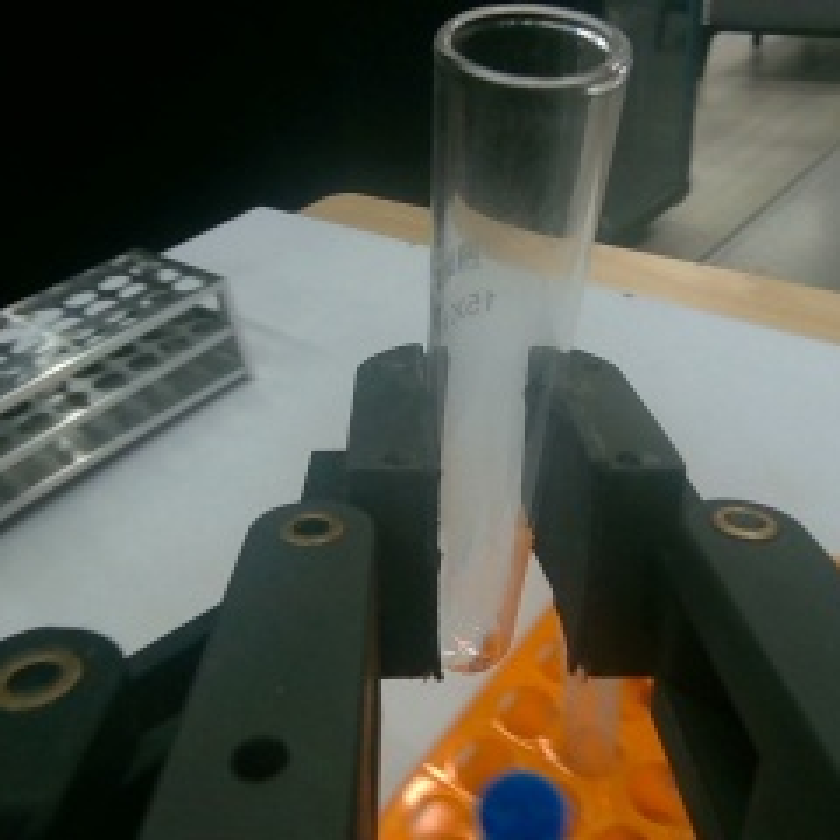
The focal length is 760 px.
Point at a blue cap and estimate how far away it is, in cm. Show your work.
Pixel: (523, 806)
Edges: (481, 805), (565, 805)
Apparent size = 565 - 481 = 84 px
True size ≈ 1.5 cm
Distance = focal length · true size / apparent size = 760 · 1.5 / 84 = 13.6 cm
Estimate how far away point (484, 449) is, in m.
0.090
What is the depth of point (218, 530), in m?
0.391
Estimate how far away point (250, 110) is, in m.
1.130
